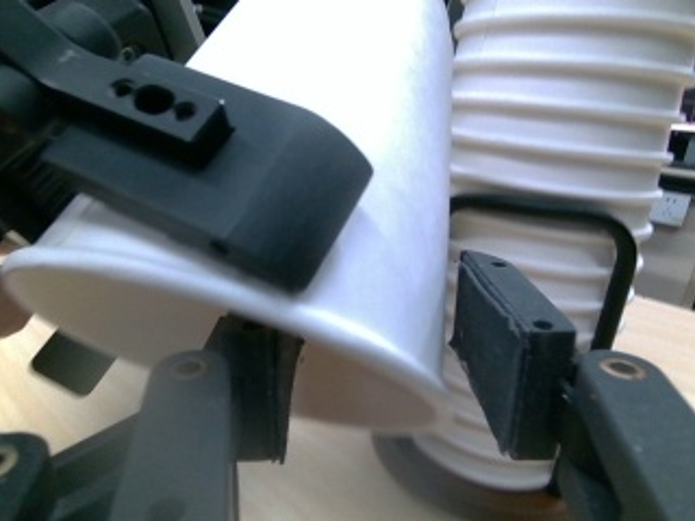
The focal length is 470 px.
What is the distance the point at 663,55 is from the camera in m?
0.150

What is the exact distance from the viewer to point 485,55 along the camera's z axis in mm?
162

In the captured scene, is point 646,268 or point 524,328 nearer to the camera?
point 524,328

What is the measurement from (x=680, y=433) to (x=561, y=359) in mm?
19

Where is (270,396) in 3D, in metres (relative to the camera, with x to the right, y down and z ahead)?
(-0.013, 0.022, 0.077)

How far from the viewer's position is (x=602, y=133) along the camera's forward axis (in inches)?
5.96

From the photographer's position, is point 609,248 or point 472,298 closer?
point 472,298

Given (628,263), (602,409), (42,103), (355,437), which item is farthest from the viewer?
(355,437)

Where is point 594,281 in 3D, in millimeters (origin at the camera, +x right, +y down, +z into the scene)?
(85, 7, 165)

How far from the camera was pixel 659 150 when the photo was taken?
0.161 metres

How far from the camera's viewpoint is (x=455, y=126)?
177 millimetres

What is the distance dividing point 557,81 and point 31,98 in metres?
0.145

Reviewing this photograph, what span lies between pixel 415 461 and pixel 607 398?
0.504ft

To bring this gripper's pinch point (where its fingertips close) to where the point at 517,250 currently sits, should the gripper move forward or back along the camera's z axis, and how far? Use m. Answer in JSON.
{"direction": "forward", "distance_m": 0.054}

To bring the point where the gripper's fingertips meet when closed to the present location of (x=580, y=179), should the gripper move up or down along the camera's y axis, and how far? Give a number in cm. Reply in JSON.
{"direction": "up", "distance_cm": 3.3}

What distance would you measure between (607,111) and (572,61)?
0.75 inches

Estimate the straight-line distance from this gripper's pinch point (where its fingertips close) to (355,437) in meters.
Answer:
0.143

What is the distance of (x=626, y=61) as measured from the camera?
0.480 ft

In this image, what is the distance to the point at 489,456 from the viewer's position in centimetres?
18.7

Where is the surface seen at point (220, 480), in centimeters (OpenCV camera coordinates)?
(-1.3, 2.3, 4.9)

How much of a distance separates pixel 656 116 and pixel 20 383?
0.304 m

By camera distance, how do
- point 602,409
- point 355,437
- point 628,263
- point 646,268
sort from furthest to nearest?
1. point 646,268
2. point 355,437
3. point 628,263
4. point 602,409

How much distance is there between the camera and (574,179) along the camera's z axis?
155 millimetres

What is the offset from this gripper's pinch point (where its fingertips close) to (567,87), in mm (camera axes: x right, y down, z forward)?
(64, -61, 38)

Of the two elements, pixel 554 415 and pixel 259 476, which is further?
pixel 259 476

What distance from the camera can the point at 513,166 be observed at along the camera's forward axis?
0.160 m

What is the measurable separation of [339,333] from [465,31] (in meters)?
0.138
